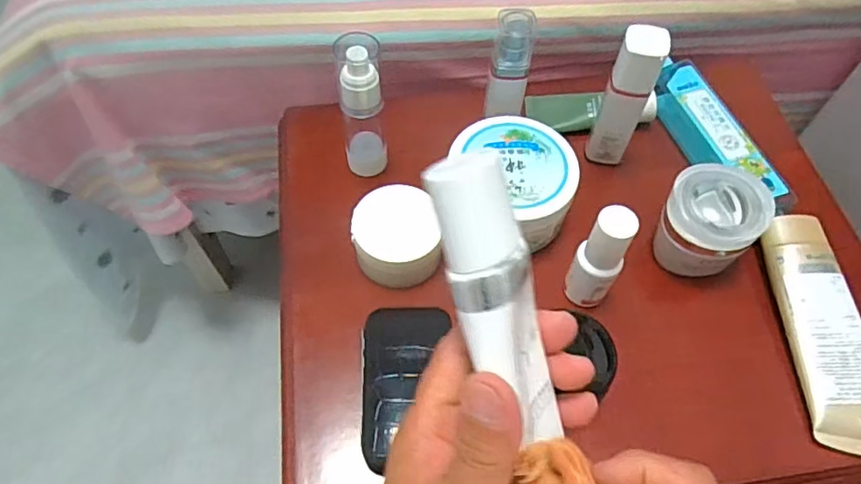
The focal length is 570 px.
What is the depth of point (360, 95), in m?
0.41
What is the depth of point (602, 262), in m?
0.37
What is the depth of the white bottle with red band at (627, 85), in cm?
43.8
